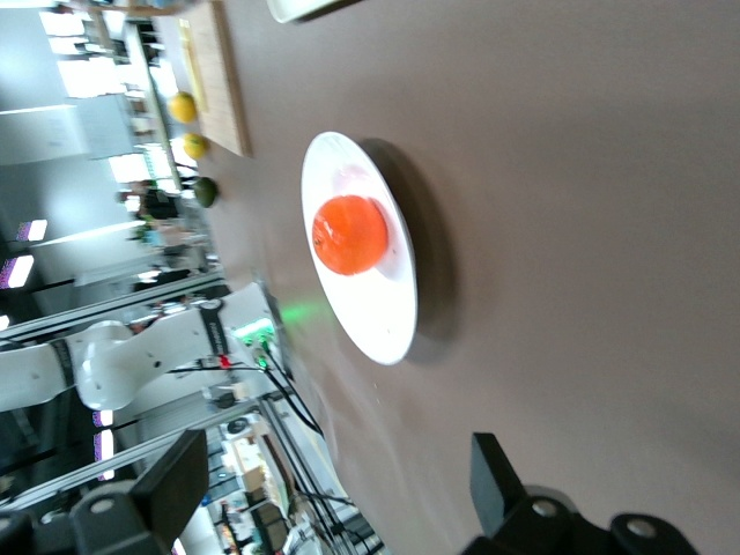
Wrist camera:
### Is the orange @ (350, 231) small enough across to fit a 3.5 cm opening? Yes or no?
no

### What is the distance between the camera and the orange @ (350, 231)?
Looks like 38.9 cm.

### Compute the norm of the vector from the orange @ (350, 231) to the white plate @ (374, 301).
It's about 9.6 cm.

